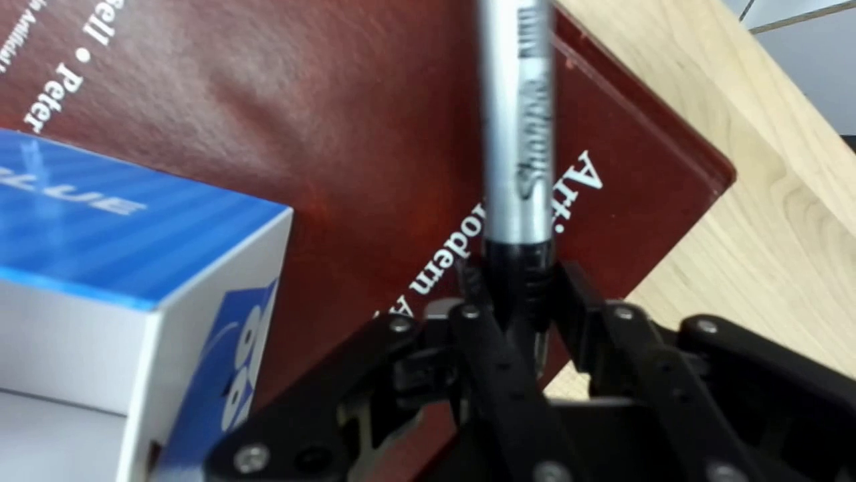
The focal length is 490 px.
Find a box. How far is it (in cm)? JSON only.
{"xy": [144, 250], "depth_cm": 10.5}
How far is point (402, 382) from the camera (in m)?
0.117
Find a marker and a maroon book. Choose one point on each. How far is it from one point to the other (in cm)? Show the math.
Marker: pixel (515, 21), depth: about 13.2 cm
Maroon book: pixel (298, 102), depth: about 15.5 cm
Gap across the image: about 6.6 cm
Depth gap = 15.5 - 13.2 = 2.3 cm
Total distance = sqrt(gap across the image^2 + depth gap^2) = sqrt(6.6^2 + 2.3^2) = 7.0 cm
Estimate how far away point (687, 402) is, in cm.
8.8
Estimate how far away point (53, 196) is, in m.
0.115
